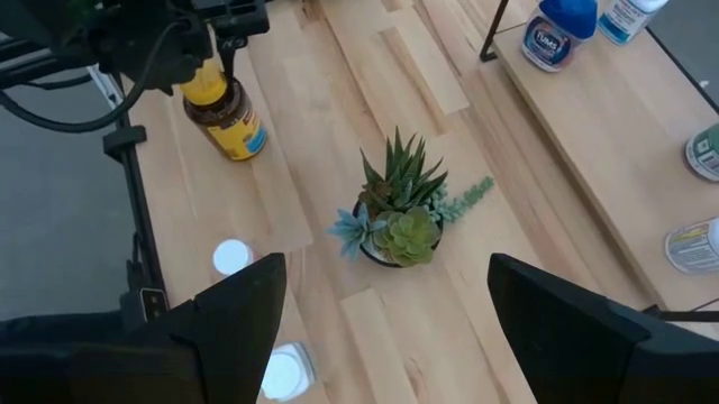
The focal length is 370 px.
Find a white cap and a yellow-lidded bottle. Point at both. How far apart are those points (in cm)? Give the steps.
White cap: at (233, 257), depth ≈ 38.8 cm
Yellow-lidded bottle: at (218, 106), depth ≈ 41.2 cm
Gap across the image ≈ 17.0 cm
Depth gap = 41.2 - 38.8 = 2.4 cm
Distance = √(gap across the image² + depth gap²) = √(17.0² + 2.4²) = 17.2 cm
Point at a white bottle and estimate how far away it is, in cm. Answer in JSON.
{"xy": [622, 29], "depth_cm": 46.8}
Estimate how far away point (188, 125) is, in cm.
53.5
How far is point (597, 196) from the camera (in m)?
0.425
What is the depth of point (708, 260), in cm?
35.7
